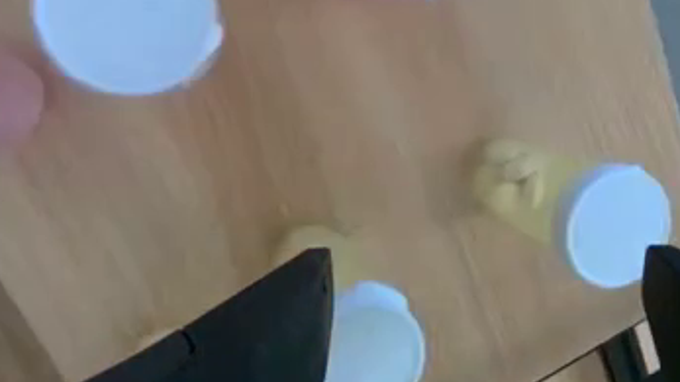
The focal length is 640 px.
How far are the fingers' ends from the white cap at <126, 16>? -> 7.3 cm
